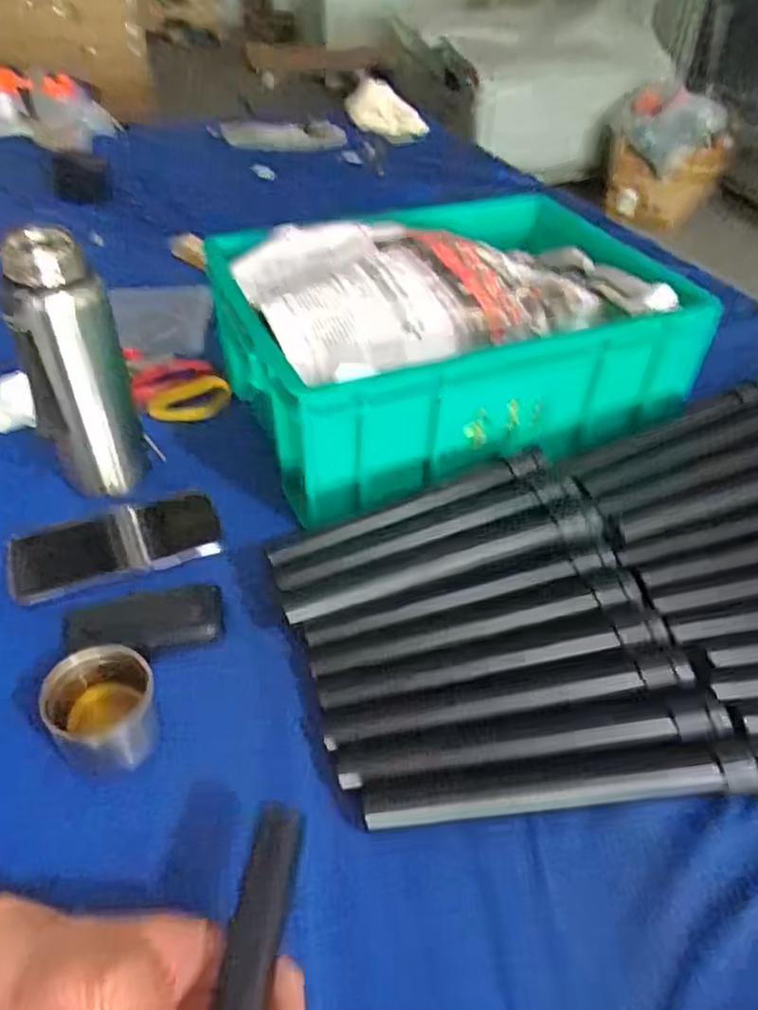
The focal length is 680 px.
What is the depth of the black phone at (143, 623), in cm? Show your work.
Edge pixels: (61, 641), (224, 613)
Real size parallel to the image plane ≈ 11.9 cm
Size in the image = √((224 − 61)² + (641 − 613)²) = 165 px
Depth = focal length × real size / size in the image = 680 × 11.9 / 165 = 49.0 cm
